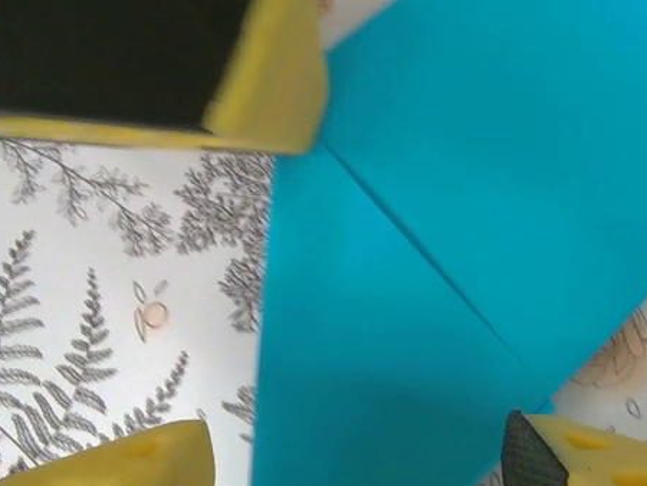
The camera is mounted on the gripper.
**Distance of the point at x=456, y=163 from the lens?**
13.2 cm

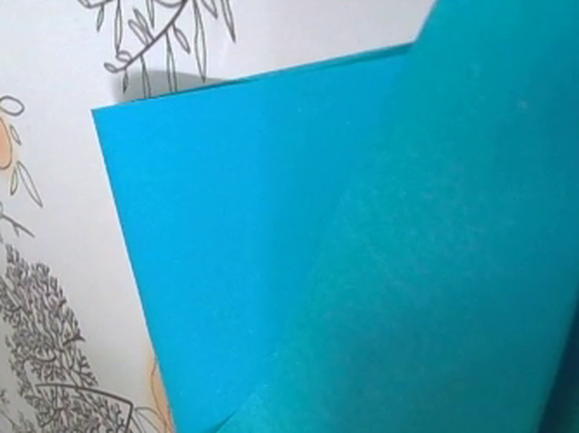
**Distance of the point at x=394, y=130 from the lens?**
6.8 cm

